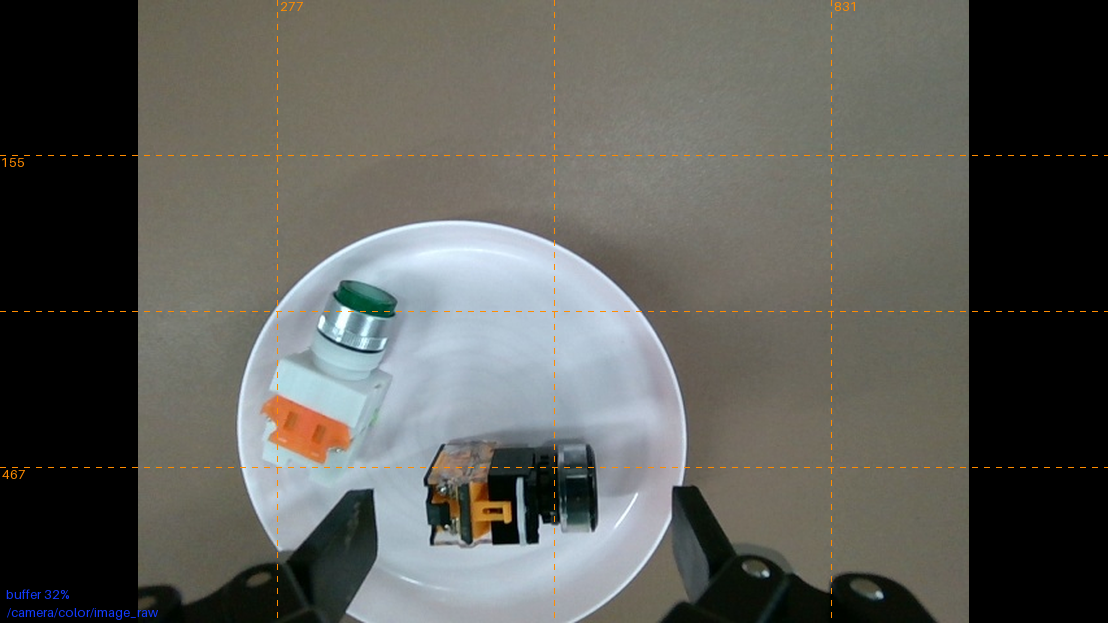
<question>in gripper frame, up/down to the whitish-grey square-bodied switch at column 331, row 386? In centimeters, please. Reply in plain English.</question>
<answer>Go 2.8 cm up.</answer>
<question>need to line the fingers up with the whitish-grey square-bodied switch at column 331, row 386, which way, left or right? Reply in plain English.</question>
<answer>The answer is left.</answer>
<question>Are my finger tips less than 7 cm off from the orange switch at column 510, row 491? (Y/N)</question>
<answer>Y</answer>
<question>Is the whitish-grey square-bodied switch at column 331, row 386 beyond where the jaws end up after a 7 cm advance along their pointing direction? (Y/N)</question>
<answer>N</answer>
